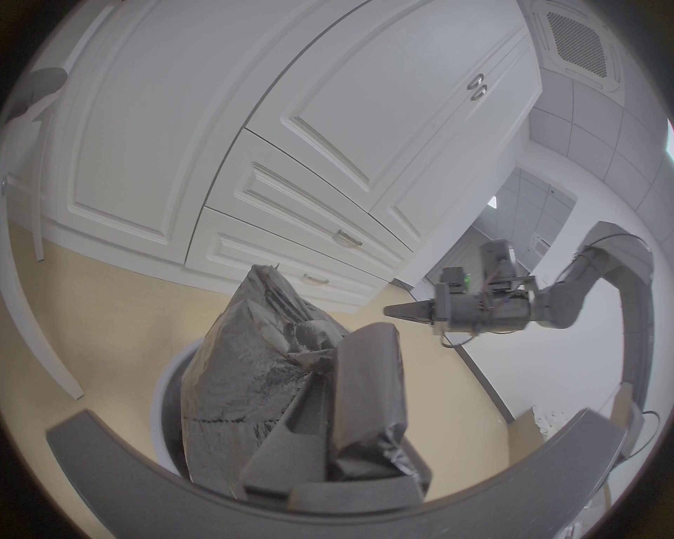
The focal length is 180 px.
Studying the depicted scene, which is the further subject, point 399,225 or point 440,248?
point 440,248

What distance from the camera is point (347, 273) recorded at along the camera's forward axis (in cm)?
68.9

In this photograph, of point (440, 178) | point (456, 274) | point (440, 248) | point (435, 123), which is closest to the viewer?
point (456, 274)

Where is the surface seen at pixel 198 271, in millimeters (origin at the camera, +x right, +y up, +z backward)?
(-377, -5, -425)

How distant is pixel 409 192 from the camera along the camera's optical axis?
1.796ft

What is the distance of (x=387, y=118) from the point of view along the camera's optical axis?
0.354 meters

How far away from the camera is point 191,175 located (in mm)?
277

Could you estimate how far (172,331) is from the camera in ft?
1.072

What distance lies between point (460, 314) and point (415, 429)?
2.219 ft

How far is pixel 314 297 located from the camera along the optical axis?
27.90 inches

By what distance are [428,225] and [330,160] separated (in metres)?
0.519

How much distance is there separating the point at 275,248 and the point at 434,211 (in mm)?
622

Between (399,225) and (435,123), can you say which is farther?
(399,225)

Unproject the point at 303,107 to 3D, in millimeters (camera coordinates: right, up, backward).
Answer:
(-64, 323, -282)

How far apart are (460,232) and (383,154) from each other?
2.088 m

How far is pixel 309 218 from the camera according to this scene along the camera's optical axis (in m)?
0.464

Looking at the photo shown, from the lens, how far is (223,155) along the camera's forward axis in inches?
11.20

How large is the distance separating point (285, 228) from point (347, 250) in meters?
0.227

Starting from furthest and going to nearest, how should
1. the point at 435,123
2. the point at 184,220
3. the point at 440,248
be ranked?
the point at 440,248 → the point at 435,123 → the point at 184,220

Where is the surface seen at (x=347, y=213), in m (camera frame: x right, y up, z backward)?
(0.033, 0.162, -0.504)

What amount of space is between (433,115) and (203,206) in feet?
2.109

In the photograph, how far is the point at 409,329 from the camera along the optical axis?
1342 mm

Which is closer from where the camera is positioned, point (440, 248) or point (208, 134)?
point (208, 134)
